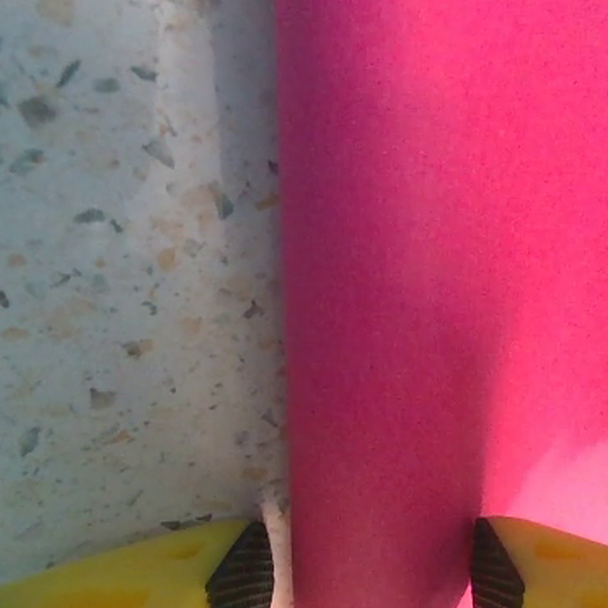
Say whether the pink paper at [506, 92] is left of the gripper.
No
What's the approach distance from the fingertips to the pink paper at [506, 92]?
1.7 centimeters
